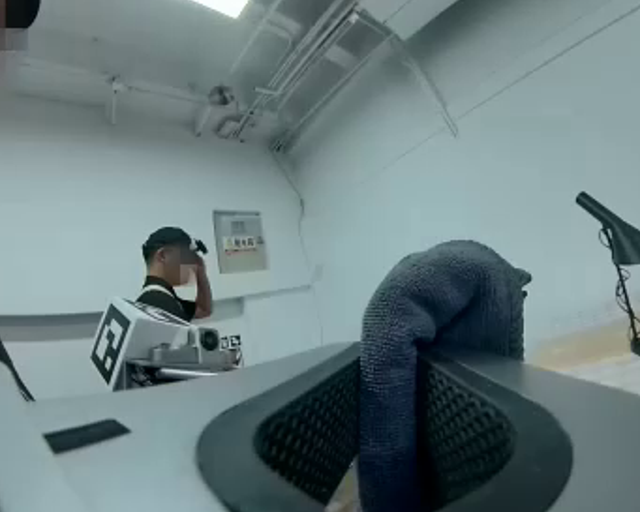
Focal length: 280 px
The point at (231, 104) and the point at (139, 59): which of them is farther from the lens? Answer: That's the point at (231, 104).
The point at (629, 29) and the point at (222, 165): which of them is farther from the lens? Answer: That's the point at (222, 165).
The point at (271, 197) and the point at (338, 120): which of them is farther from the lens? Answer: That's the point at (271, 197).
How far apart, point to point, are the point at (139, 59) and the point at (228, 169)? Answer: About 1.27 m apart.
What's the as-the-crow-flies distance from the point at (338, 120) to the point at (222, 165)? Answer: Roughly 1.22 m in a straight line.
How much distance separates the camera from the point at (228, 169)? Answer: It's about 2.74 m away.
